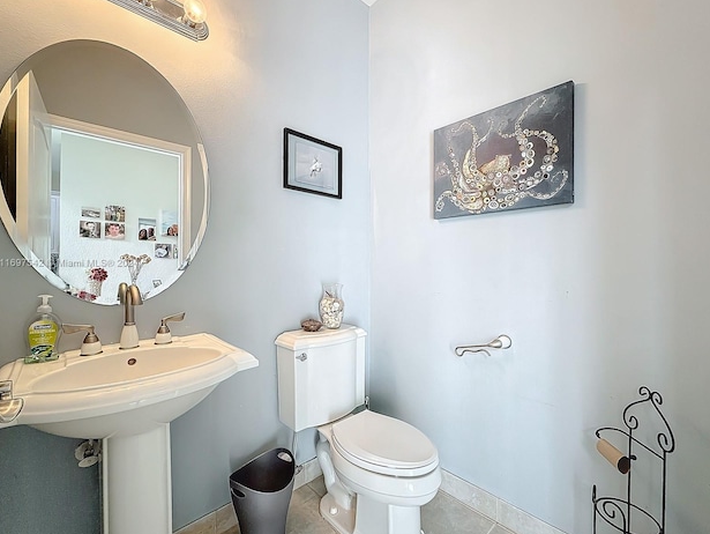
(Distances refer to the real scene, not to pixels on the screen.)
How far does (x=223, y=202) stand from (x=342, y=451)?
1.10m

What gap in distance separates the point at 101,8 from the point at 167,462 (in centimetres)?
152

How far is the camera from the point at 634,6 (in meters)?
1.04

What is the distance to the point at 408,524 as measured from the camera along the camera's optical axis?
121cm

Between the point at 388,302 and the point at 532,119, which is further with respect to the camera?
the point at 388,302

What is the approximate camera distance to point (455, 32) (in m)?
1.51

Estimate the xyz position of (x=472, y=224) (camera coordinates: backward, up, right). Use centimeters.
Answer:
(-148, 20, 55)

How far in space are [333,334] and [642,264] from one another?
1.20 metres

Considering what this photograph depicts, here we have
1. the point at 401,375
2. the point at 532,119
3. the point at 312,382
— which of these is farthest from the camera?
the point at 401,375

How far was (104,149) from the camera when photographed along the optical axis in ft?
3.66

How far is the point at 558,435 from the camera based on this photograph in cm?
124

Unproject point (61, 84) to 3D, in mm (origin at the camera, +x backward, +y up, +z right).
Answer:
(-1042, 585, -942)

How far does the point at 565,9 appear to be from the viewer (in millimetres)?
1188

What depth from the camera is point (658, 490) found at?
1.03 meters

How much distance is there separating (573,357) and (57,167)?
190 cm

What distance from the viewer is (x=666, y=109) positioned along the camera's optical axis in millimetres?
984

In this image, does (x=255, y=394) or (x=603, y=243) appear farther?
(x=255, y=394)

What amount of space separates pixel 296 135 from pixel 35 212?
1027 millimetres

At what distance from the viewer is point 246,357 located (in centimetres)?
107

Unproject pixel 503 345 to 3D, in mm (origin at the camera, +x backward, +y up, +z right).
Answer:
(-1360, -331, 635)

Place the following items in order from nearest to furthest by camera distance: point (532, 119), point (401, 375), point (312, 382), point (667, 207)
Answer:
point (667, 207)
point (532, 119)
point (312, 382)
point (401, 375)

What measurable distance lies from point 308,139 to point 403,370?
1334 mm

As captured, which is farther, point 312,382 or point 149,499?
point 312,382
